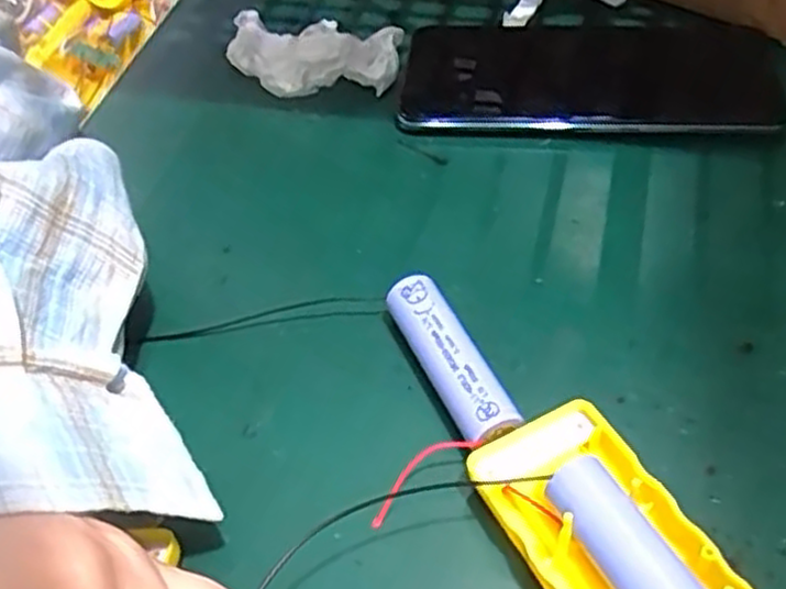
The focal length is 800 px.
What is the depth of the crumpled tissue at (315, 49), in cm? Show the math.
Edge pixels: (226, 49), (399, 69)
Real size: about 7.7 cm
Apparent size = sqrt((399 - 226)^2 + (69 - 49)^2) = 174 px
Distance from the camera = focal length * real size / apparent size = 800 * 7.7 / 174 = 35.4 cm
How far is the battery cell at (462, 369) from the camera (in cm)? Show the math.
Edge pixels: (401, 278), (497, 434)
Real size: about 5.9 cm
Apparent size = sqrt((497 - 401)^2 + (434 - 278)^2) = 183 px
Distance from the camera = focal length * real size / apparent size = 800 * 5.9 / 183 = 25.8 cm
